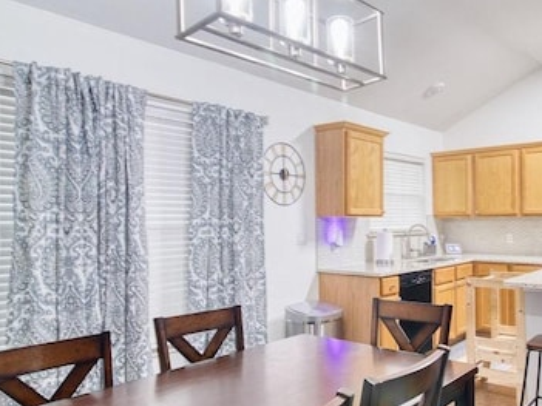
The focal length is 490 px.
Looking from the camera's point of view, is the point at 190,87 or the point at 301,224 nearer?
the point at 190,87

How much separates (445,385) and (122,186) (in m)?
2.27

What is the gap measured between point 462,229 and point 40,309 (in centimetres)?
513

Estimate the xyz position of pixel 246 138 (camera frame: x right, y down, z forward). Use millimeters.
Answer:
(-172, -504, 3937)

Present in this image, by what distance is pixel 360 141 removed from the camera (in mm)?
4580

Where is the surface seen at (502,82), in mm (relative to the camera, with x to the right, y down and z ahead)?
(2843, -1486, 5664)

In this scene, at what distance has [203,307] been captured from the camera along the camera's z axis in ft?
11.9

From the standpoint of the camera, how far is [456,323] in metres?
5.07

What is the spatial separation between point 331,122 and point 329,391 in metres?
3.36

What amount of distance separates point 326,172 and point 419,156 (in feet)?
6.80

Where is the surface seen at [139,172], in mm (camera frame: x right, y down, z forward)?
(-804, -188, 3268)

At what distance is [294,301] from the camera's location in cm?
437

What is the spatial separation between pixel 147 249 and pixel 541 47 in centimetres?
448

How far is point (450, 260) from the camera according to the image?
17.9ft

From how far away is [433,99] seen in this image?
18.0 ft

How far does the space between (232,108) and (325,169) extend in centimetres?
111

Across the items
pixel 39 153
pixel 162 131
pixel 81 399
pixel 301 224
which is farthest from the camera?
pixel 301 224

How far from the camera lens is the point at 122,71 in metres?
3.38

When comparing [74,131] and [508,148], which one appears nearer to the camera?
[74,131]

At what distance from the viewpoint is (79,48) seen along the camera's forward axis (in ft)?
10.5

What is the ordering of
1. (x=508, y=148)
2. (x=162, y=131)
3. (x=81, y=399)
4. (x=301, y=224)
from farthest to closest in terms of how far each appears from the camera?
(x=508, y=148) > (x=301, y=224) > (x=162, y=131) > (x=81, y=399)

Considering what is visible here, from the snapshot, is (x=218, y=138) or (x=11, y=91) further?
(x=218, y=138)

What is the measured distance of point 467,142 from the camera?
613 centimetres
